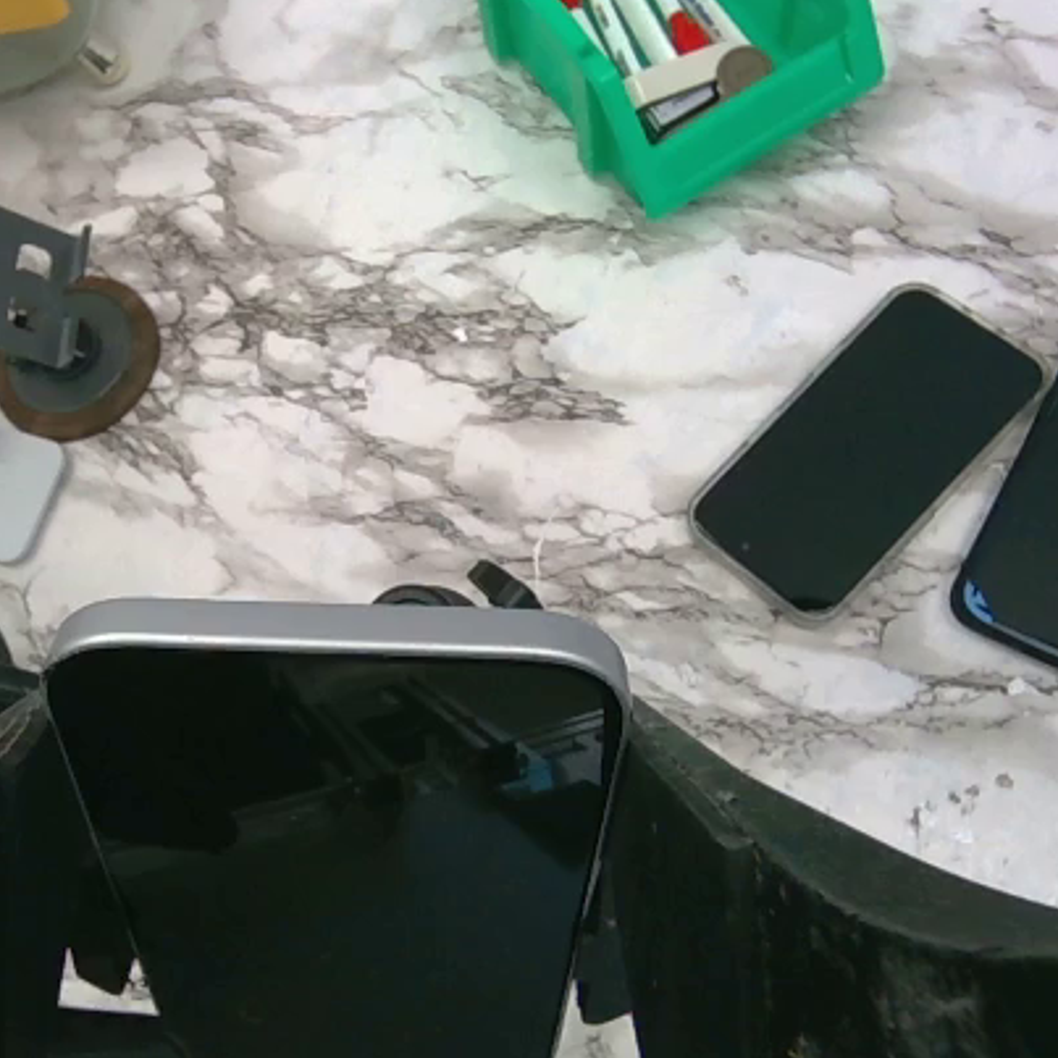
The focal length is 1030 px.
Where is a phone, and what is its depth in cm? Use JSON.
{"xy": [912, 397], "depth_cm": 42.6}
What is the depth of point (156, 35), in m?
0.593
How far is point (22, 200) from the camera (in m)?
0.580
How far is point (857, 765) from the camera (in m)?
0.400
